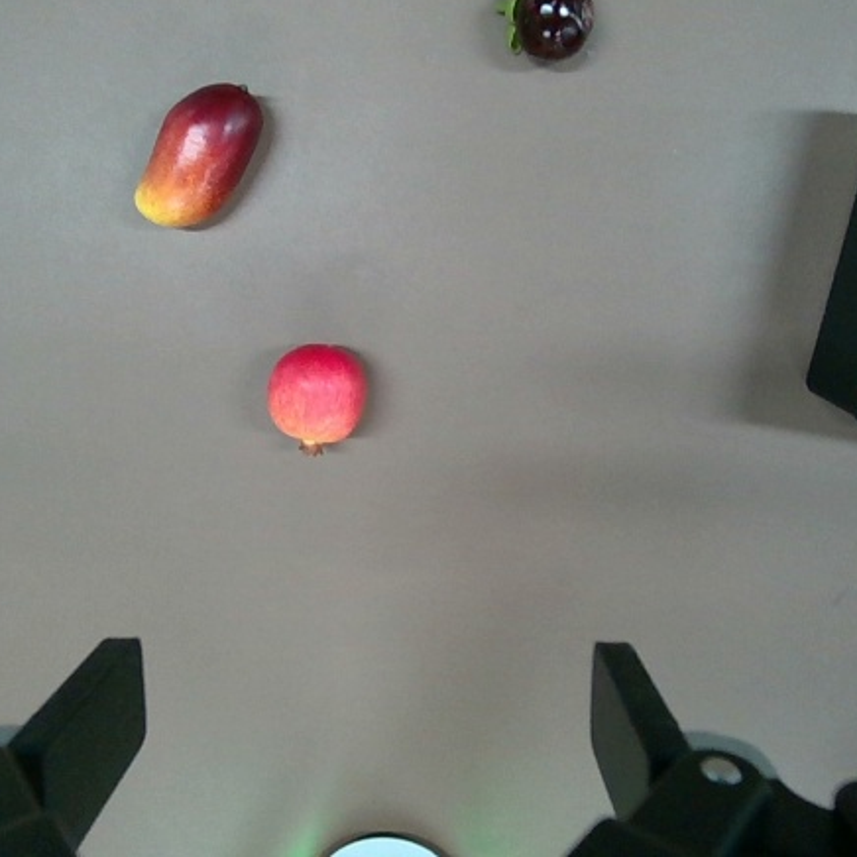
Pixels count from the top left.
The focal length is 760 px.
Is the elongated red-orange fruit at pixel (x=209, y=130) narrow enough for fingers limited to a 110 mm opening?
Yep.

To sit in the horizontal centre of the image, should the elongated red-orange fruit at pixel (x=209, y=130) move right or left?
Right.

